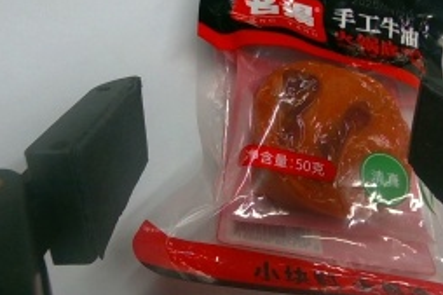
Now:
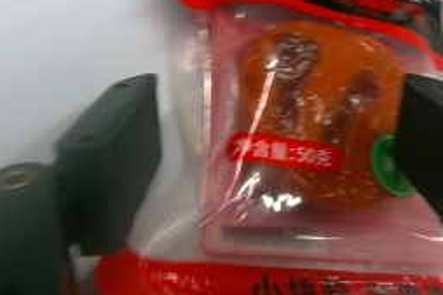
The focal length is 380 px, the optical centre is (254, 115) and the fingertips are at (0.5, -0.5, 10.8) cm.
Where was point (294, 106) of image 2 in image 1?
[296, 127]
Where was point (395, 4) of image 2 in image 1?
[394, 49]
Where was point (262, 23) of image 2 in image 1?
[275, 62]
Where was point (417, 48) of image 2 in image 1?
[412, 85]
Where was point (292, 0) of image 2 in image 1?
[302, 45]
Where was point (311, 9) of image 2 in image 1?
[319, 52]
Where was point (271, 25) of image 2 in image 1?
[282, 63]
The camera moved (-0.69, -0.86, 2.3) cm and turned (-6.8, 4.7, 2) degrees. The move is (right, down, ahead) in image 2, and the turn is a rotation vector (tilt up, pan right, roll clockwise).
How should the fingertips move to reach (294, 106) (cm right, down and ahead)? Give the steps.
Match in image 1: (296, 127)
Lens distortion: small
Without the rotation = (296, 127) rotated by (6.8, -4.7, -2) degrees = (264, 81)
Shift in x = 264 − 294 = -30 px
Pixels from centre = 264 − 254 = 10 px
Depth = (focal length × move right − pixels from centre × move ahead) ÷ shift = (380 × (-0.69) − 10 × 2.3) ÷ (-30) = (-262.2 − 23) ÷ (-30) = -285.2 ÷ (-30) = 9.5 cm
Right of the camera = (x − centre x) × depth ÷ focal length = (294 − 254) × 9.5 ÷ 380 = 1.0 cm
Down from the camera = (y − centre y) × depth ÷ focal length = (106 − 115) × 9.5 ÷ 380 = -0.2 cm
From the fingertips = (right, down, depth) − fingertips = (1.0, -0.2, 9.5) − (0.5, -0.5, 10.8) = (0.5, 0.3, -1.3) cm
Between the fingers? yes
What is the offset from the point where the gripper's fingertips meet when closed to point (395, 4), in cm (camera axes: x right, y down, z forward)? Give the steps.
Match in image 1: (394, 49)
Lens distortion: small
Without the rotation = (394, 49) rotated by (6.8, -4.7, -2) degrees = (360, -1)
Shift in x = 360 − 395 = -35 px
Pixels from centre = 360 − 254 = 106 px
Depth = (focal length × move right − pixels from centre × move ahead) ÷ shift = (380 × (-0.69) − 106 × 2.3) ÷ (-35) = (-262.2 − 243.8) ÷ (-35) = -506 ÷ (-35) = 14.5 cm
Right of the camera = (x − centre x) × depth ÷ focal length = (395 − 254) × 14.5 ÷ 380 = 5.4 cm
Down from the camera = (y − centre y) × depth ÷ focal length = (4 − 115) × 14.5 ÷ 380 = -4.2 cm
From the fingertips = (right, down, depth) − fingertips = (5.4, -4.2, 14.5) − (0.5, -0.5, 10.8) = (4.9, -3.7, 3.7) cm
Between the fingers? no
